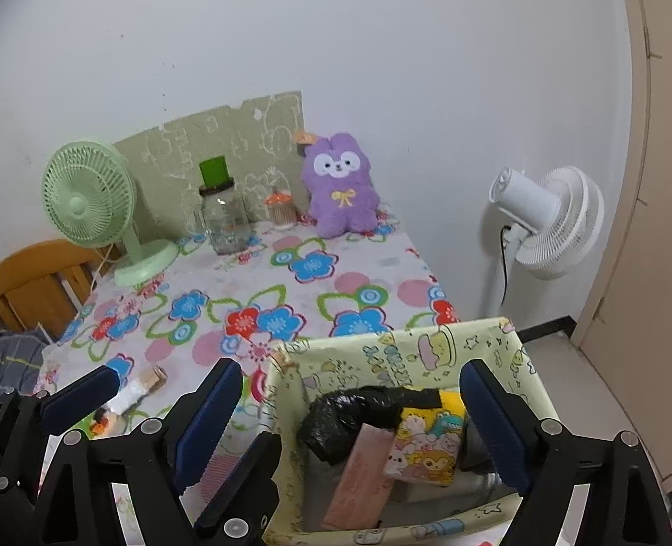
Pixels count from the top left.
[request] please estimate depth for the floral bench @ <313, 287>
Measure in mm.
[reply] 462 mm
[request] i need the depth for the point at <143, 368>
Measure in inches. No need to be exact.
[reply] 14 in
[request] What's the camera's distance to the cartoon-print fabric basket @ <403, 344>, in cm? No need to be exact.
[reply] 23 cm
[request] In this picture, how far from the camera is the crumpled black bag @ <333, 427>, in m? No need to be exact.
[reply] 0.21 m
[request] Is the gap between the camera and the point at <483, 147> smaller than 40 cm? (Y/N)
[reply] N
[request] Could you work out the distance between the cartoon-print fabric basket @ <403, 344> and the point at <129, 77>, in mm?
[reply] 750 mm
